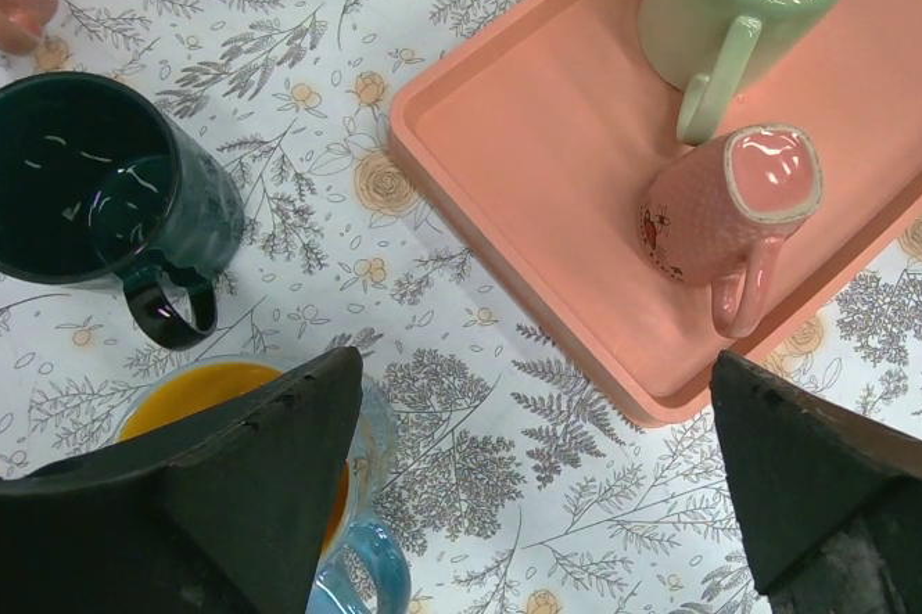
**Would it be wrong to say the handle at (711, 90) is in the left half of the picture?**
yes

**Measuring the green mug at (735, 0)'s sideways offset from the gripper along the camera's right-to-left axis, is it negative or positive?**
negative

**If one arm comes in from the left edge of the photo and another from the right, which arm is nearer to the handle, right or left?**
right

**Should someone behind the camera, looking the same way, grab the small pink mug at (735, 194) with their left or right hand to avoid reaching across their body?**
right

**Listing the dark mug at (94, 197) and the small pink mug at (735, 194) by position from left to right, someone accidentally reversed the order. Which ended up first, the small pink mug at (735, 194) or the dark mug at (94, 197)?**
the small pink mug

**To get the green mug at (735, 0) out of the picture by the shortest sideways route, do I slide it left or right?**
right

